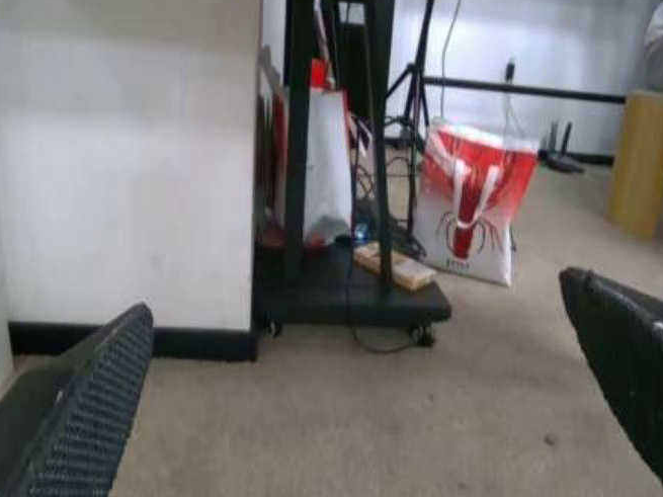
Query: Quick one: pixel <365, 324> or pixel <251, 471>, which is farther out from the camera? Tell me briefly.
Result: Between pixel <365, 324> and pixel <251, 471>, the one that lies farther from the camera is pixel <365, 324>.
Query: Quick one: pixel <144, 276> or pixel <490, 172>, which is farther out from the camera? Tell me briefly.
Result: Between pixel <144, 276> and pixel <490, 172>, the one that lies farther from the camera is pixel <490, 172>.
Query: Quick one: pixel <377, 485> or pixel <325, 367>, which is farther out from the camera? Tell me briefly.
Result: Between pixel <377, 485> and pixel <325, 367>, the one that lies farther from the camera is pixel <325, 367>.
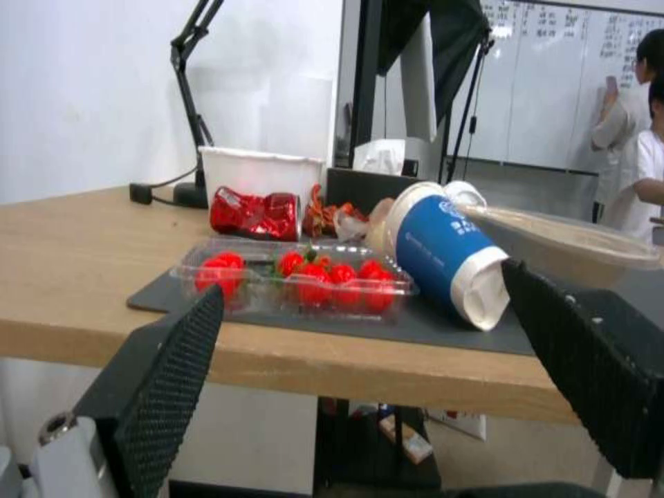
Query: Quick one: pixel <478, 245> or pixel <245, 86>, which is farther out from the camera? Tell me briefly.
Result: Between pixel <478, 245> and pixel <245, 86>, the one that lies farther from the camera is pixel <245, 86>.
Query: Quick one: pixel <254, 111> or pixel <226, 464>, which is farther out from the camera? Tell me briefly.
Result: Between pixel <254, 111> and pixel <226, 464>, the one that lies farther from the camera is pixel <226, 464>.
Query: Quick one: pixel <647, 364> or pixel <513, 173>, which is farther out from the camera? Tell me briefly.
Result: Between pixel <647, 364> and pixel <513, 173>, the one that lies farther from the camera is pixel <513, 173>.
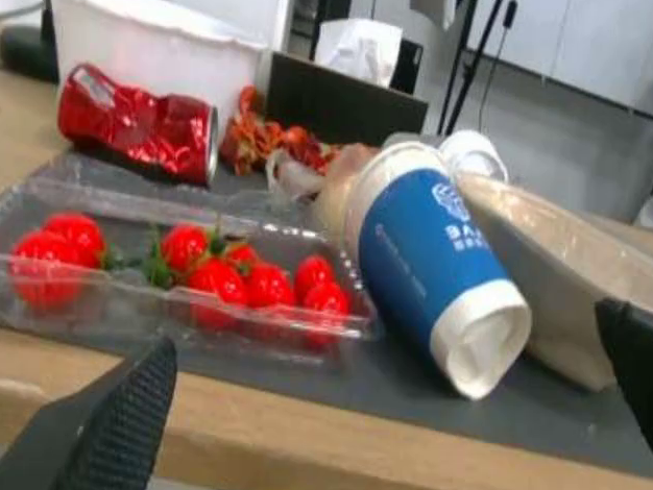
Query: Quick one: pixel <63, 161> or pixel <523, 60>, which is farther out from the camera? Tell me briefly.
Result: Between pixel <63, 161> and pixel <523, 60>, the one that lies farther from the camera is pixel <523, 60>.
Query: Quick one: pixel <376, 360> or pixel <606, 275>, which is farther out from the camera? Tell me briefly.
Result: Between pixel <376, 360> and pixel <606, 275>, the one that lies farther from the camera is pixel <606, 275>.
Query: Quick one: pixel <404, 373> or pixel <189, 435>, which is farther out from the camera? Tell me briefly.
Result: Between pixel <404, 373> and pixel <189, 435>, the one that lies farther from the camera is pixel <404, 373>.
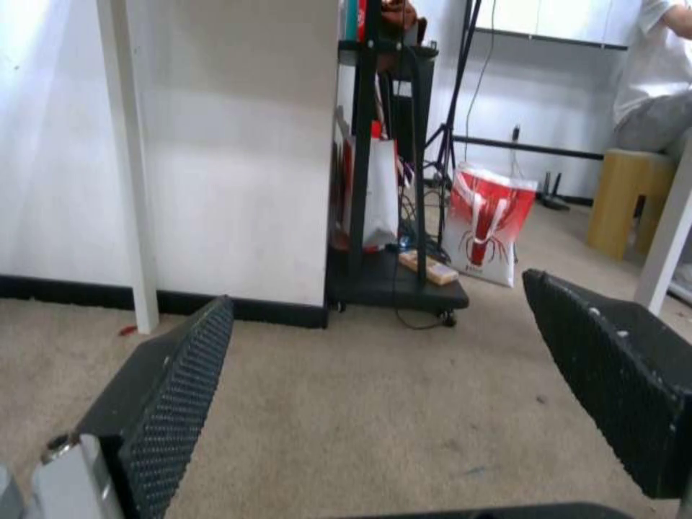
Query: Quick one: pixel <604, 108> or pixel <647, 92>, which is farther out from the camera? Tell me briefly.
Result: Between pixel <604, 108> and pixel <647, 92>, the one that lies farther from the camera is pixel <604, 108>.
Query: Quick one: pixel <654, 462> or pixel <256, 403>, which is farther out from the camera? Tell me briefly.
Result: Between pixel <654, 462> and pixel <256, 403>, the one that lies farther from the camera is pixel <256, 403>.
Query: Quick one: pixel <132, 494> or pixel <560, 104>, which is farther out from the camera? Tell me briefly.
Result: Between pixel <132, 494> and pixel <560, 104>, the one that lies farther from the camera is pixel <560, 104>.
